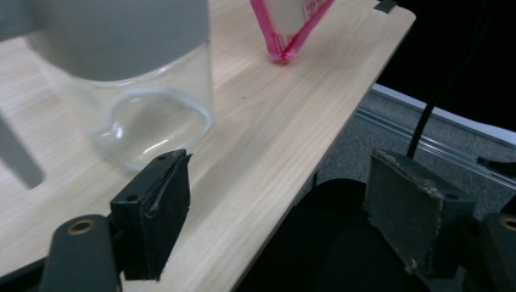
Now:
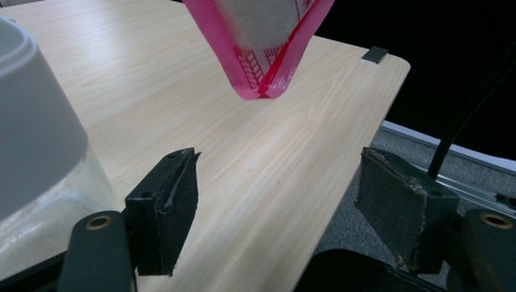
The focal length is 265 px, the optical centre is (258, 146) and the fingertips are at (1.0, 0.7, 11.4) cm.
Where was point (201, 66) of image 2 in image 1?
[235, 6]
